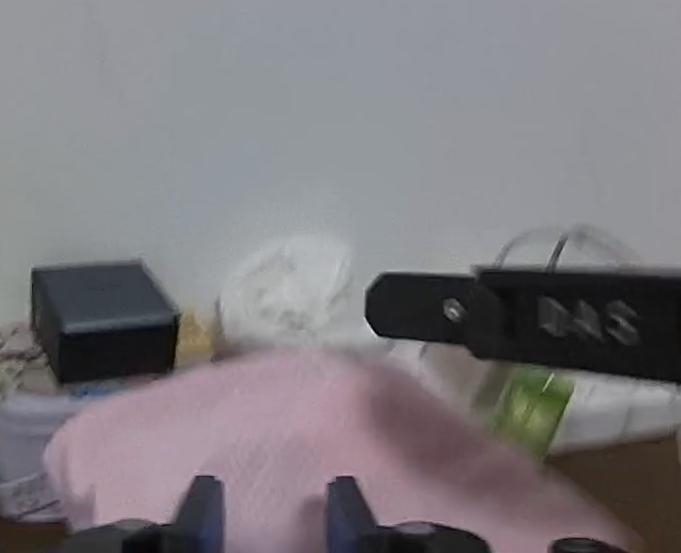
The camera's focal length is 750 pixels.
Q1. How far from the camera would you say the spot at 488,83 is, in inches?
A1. Around 15.2 in.

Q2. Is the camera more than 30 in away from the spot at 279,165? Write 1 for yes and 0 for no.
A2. 0

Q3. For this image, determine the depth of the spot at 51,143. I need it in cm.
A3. Around 31.1 cm.

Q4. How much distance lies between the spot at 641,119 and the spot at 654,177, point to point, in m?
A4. Around 0.046 m.

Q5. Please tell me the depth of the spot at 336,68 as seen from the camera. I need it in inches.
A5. Around 13.8 in.

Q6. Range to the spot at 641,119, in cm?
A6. Around 43.9 cm.

